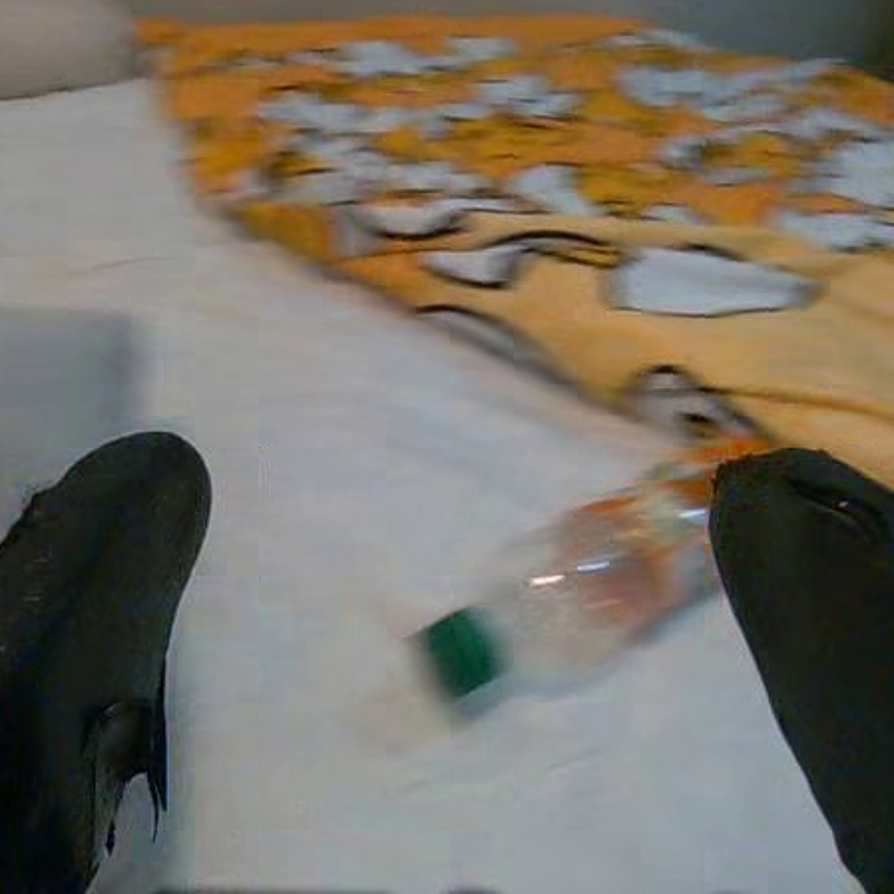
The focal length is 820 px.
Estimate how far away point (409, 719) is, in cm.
30.5
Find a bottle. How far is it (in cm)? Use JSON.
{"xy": [600, 576], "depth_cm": 33.5}
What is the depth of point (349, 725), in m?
0.302
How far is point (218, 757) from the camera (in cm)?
29.1
